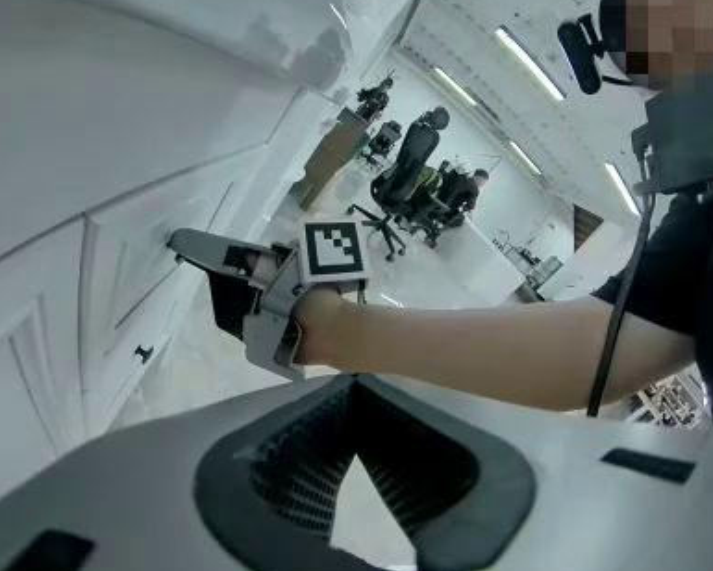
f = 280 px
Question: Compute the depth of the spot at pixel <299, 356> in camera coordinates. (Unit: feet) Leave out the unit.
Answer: 0.9

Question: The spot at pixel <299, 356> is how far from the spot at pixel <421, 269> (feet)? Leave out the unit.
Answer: 10.7

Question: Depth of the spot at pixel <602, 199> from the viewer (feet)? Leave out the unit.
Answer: 16.3

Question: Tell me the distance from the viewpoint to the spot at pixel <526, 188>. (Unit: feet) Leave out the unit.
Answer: 18.2

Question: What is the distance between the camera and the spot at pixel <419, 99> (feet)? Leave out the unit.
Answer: 16.8

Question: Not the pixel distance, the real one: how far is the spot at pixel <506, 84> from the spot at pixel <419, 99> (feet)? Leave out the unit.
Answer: 6.2

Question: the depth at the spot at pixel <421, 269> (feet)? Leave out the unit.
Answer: 11.2

